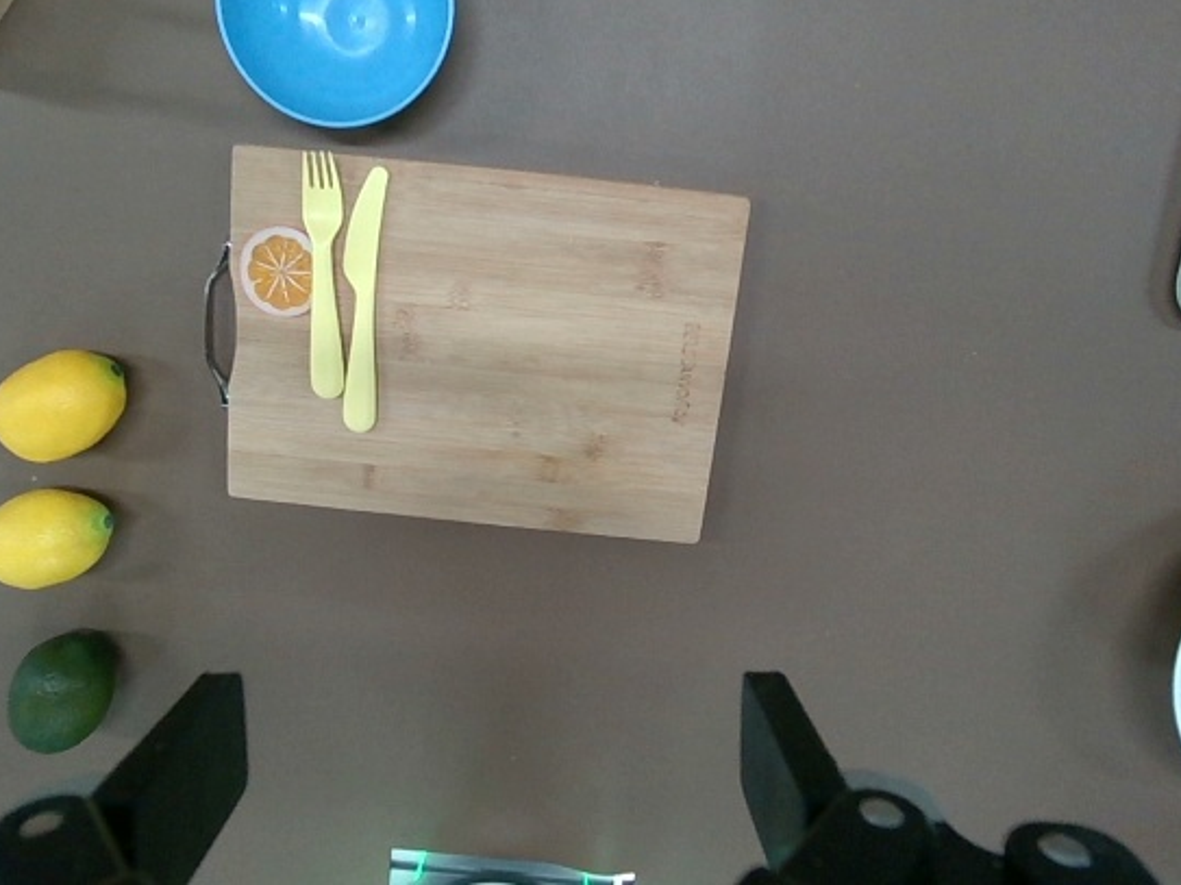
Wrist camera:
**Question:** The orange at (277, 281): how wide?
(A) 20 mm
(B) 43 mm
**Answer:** B

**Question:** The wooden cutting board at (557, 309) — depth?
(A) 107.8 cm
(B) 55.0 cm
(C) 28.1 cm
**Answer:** B

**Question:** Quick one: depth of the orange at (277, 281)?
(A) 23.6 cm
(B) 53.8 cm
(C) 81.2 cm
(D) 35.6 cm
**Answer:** B

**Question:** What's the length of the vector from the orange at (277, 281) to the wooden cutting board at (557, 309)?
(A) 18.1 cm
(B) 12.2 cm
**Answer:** A

